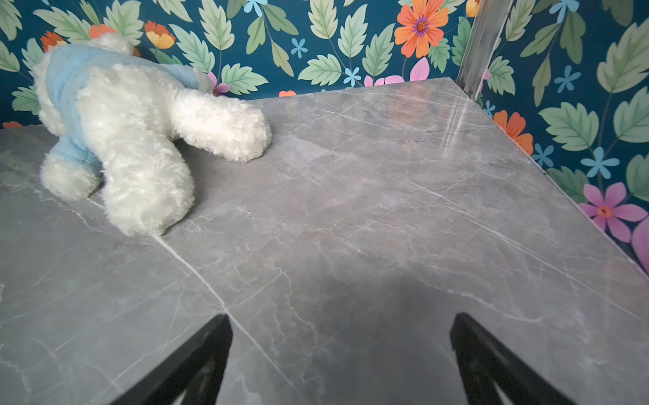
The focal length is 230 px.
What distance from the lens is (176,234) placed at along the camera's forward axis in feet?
0.742

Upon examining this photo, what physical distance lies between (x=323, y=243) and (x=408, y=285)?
80mm

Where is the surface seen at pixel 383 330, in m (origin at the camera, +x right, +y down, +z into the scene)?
(0.035, 0.091, 0.166)

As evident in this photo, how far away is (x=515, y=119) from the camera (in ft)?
1.172

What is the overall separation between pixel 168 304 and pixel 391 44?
43.1 centimetres

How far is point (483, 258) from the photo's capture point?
19.7 cm

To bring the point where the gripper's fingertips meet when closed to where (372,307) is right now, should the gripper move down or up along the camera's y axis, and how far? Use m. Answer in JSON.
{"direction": "down", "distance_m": 0.029}

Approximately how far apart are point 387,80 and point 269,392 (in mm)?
431

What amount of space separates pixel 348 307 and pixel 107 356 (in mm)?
177

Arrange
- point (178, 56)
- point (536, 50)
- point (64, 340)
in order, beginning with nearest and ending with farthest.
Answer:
point (64, 340) < point (536, 50) < point (178, 56)

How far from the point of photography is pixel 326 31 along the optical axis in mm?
353

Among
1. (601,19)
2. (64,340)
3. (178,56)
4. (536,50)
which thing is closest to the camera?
(64,340)

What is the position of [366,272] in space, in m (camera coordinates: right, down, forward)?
(0.028, 0.060, 0.194)

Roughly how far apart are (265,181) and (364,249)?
141 mm

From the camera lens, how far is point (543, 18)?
306 millimetres

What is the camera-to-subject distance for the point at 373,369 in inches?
5.97

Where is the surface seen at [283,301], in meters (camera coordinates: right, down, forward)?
(-0.041, 0.078, 0.182)

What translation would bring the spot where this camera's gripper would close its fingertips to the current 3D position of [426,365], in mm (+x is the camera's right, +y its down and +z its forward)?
(61, 54, 57)

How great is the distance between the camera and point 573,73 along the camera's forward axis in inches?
10.96

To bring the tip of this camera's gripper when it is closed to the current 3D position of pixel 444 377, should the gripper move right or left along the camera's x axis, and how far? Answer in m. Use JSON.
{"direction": "right", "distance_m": 0.070}

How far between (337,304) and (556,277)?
17.8cm

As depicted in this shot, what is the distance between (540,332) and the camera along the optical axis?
16.0cm

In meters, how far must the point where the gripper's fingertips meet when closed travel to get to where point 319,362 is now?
0.082

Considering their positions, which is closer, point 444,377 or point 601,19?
point 444,377

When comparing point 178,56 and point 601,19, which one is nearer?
point 601,19

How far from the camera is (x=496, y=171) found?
0.263 meters

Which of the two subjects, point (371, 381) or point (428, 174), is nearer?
point (371, 381)
